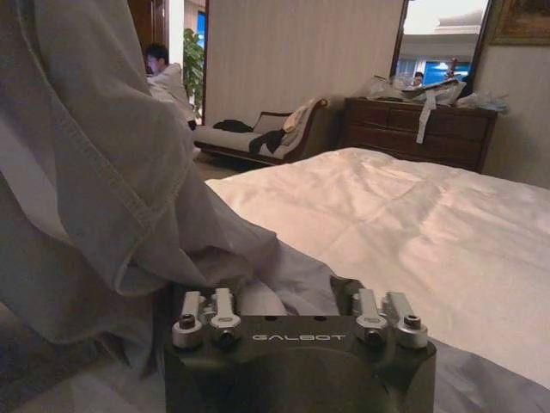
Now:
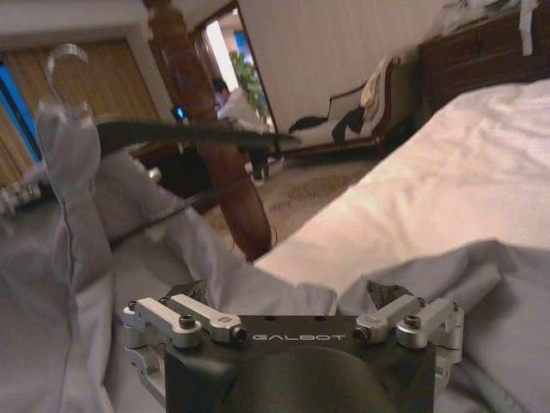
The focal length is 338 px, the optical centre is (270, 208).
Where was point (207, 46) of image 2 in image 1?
[164, 10]
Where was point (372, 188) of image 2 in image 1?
[225, 184]
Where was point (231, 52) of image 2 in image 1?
[187, 28]
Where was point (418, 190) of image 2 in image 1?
[257, 196]
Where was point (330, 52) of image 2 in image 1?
[276, 71]
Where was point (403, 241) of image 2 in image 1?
hidden
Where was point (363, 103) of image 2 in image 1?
[285, 127]
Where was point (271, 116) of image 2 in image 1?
[203, 107]
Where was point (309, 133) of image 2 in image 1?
[230, 136]
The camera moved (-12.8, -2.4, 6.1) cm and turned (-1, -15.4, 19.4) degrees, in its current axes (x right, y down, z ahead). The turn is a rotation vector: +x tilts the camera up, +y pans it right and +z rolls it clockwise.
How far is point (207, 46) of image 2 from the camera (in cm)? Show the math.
In image 1: (164, 10)
Lens distortion: small
With the camera's turn undone = (164, 10) rotated by (1, 15.4, -19.4) degrees = (200, 45)
Parallax in x = 200 − 207 = -7 px, too small to triangulate
Depth by eye ≈ 474.0 cm
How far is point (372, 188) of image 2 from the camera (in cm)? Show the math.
In image 1: (225, 184)
Lens distortion: small
With the camera's turn undone = (225, 184) rotated by (1, 15.4, -19.4) degrees = (308, 179)
Parallax in x = 308 − 372 = -64 px
Pixels from centre = 308 − 270 = 38 px
Depth = (focal length × move right − pixels from centre × move ahead) ÷ parallax = (338 × (-12.8) − 38 × 6.1) ÷ (-64) = (-4326.4 − 231.8) ÷ (-64) = -4558.2 ÷ (-64) = 71.2 cm
